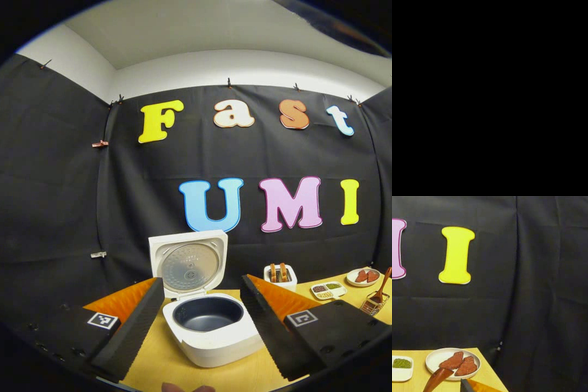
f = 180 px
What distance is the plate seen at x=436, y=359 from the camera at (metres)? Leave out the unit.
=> 0.604
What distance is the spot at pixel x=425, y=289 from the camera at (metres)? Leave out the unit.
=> 0.768
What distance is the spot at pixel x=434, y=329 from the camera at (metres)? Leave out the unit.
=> 0.816
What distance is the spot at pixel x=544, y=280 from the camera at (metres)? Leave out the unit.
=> 0.887
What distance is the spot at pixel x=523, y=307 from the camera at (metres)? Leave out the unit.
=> 0.970
